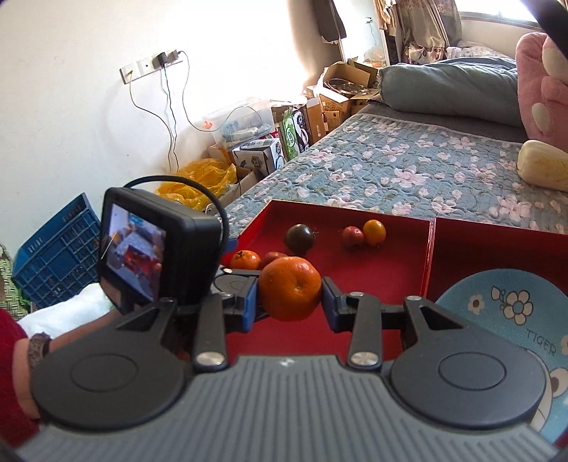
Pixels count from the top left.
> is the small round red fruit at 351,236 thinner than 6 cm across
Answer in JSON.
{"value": true}
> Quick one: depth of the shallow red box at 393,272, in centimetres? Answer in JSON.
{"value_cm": 29.1}
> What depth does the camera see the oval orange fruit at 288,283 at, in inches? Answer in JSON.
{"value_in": 4.8}
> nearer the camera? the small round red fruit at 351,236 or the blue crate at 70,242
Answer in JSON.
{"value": "small round red fruit"}
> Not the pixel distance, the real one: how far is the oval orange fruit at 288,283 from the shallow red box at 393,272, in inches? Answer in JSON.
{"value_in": 8.3}
